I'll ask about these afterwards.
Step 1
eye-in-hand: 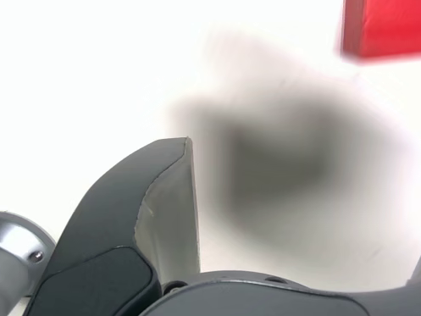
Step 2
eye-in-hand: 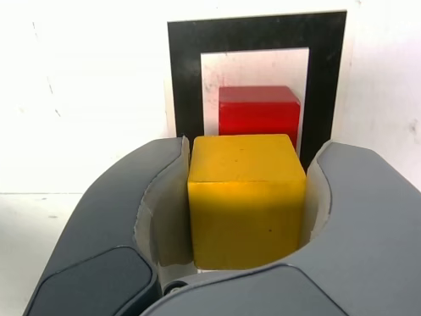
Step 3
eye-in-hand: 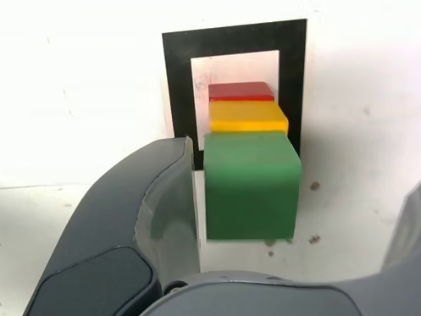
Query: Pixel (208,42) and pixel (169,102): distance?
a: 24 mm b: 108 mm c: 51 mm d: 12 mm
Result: c
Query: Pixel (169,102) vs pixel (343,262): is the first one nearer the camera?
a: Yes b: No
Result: a
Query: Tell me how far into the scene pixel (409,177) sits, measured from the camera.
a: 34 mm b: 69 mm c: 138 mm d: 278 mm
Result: d
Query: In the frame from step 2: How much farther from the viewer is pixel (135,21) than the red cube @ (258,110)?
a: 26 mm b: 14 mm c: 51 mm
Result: a
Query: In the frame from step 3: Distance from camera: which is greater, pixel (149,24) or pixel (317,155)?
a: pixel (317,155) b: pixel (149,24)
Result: a
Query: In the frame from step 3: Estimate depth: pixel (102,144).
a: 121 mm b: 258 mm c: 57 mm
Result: b
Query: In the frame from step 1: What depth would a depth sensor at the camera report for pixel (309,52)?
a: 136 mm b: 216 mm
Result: b
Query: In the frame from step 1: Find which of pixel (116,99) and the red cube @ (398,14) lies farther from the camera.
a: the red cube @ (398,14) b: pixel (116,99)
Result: b
